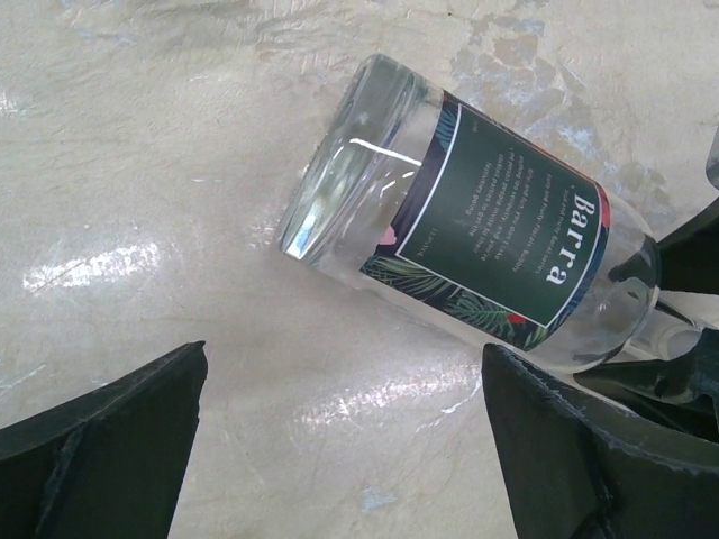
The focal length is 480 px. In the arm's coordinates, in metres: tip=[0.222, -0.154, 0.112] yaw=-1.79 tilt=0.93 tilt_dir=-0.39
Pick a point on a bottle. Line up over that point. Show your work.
Bottle: at (443, 216)
Spot straight below the gripper: (306, 334)
Offset right in the image ~ 0.034 m
Offset up in the image ~ 0.044 m
Image right, in the arm's axes = (cos(yaw), sin(yaw)) = (cos(-1.79), sin(-1.79)) = (-0.217, -0.976)
Image up, in the arm's axes = (-sin(yaw), cos(yaw)) = (0.976, -0.217)
Move = offset right * image right + offset up * image up = 0.034 * (-0.217, -0.976) + 0.044 * (0.976, -0.217) = (0.036, -0.043) m
Target = tip + move = (0.222, -0.154) + (0.036, -0.043) = (0.258, -0.197) m
Distance to move = sqrt(0.036**2 + (-0.043)**2) = 0.056 m
Lined up already (within 0.02 m)? 0.056 >= 0.02, so no
